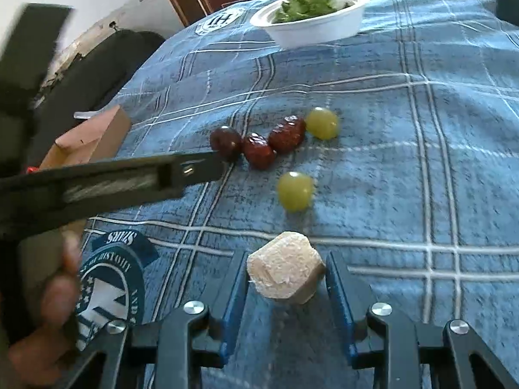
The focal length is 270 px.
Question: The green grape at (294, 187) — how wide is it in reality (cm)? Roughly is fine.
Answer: 2 centimetres.

